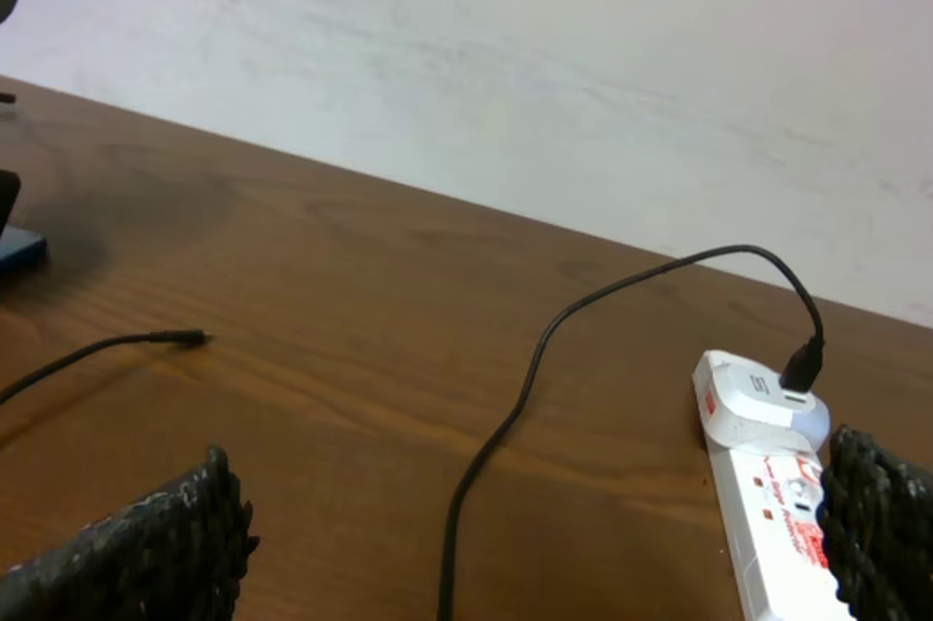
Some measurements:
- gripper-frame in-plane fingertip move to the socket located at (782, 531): 12.8 centimetres to the right and 15.4 centimetres down.
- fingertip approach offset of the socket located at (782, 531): 14.1 centimetres.
